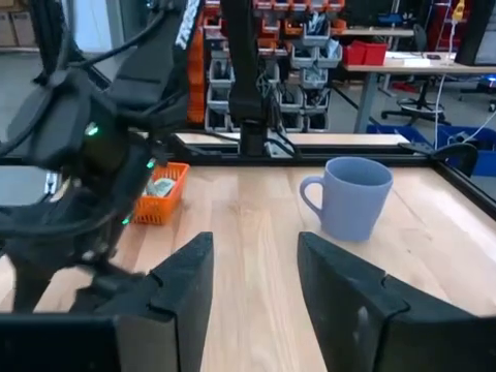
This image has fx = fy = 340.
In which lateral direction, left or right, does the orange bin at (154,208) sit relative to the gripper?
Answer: Left
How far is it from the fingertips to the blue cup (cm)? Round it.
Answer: About 38 cm
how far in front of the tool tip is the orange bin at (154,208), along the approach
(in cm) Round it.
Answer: About 35 cm
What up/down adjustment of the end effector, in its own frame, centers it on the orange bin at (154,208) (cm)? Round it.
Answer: Down 14 cm
